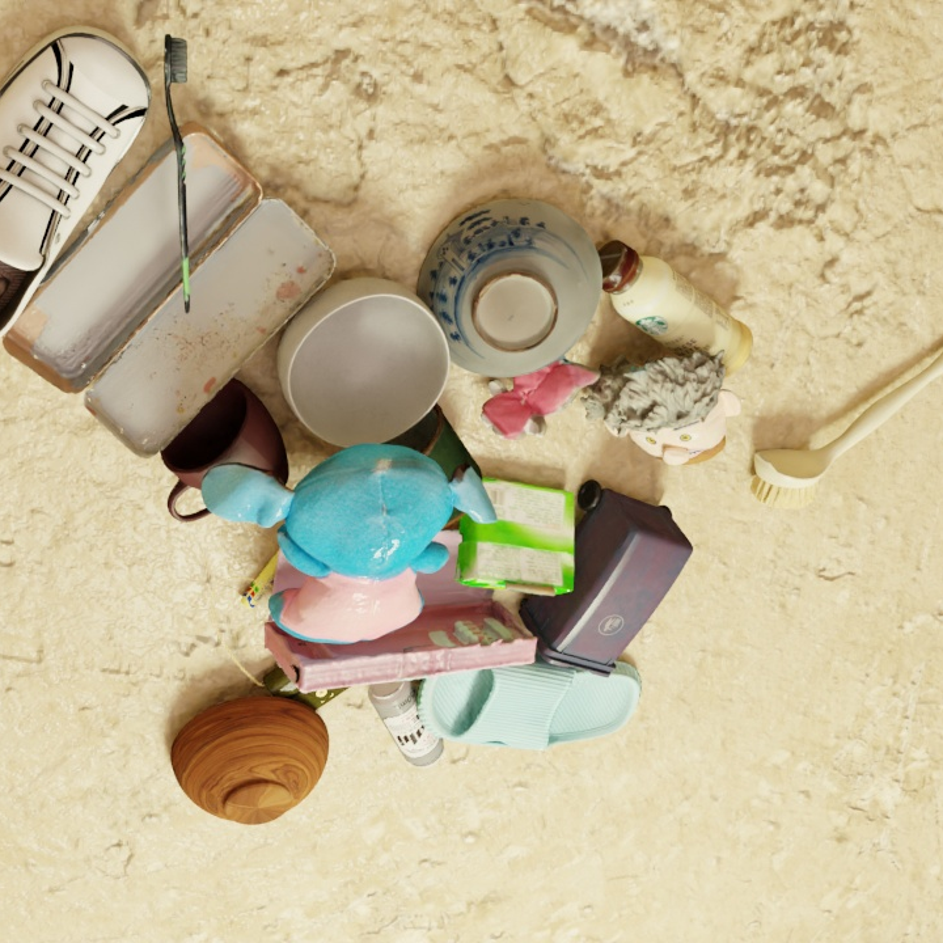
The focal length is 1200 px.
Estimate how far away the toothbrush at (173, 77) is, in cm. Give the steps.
Edge pixels: (178, 38), (183, 310)
Physical span across the view ≈ 18.6 cm
Span in pixels = sqrt((183 - 178)^2 + (310 - 38)^2) = 272 px
Depth = focal length * physical span / span in pixels = 1200 * 18.6 / 272 = 82.1 cm
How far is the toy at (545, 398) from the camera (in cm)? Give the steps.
Edge pixels: (482, 411), (598, 376)
Physical span across the view ≈ 10.4 cm
Span in pixels = sqrt((598 - 482)^2 + (411 - 376)^2) = 121 px
Depth = focal length * physical span / span in pixels = 1200 * 10.4 / 121 = 103.1 cm
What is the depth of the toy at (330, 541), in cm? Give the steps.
Edge pixels: (205, 506), (494, 508)
Physical span across the view ≈ 22.1 cm
Span in pixels = sqrt((494 - 205)^2 + (508 - 506)^2) = 289 px
Depth = focal length * physical span / span in pixels = 1200 * 22.1 / 289 = 91.8 cm
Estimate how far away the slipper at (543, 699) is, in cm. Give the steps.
Edge pixels: (417, 708), (638, 703)
Physical span across the view ≈ 21.4 cm
Span in pixels = sqrt((638 - 417)^2 + (708 - 703)^2) = 221 px
Depth = focal length * physical span / span in pixels = 1200 * 21.4 / 221 = 116.2 cm
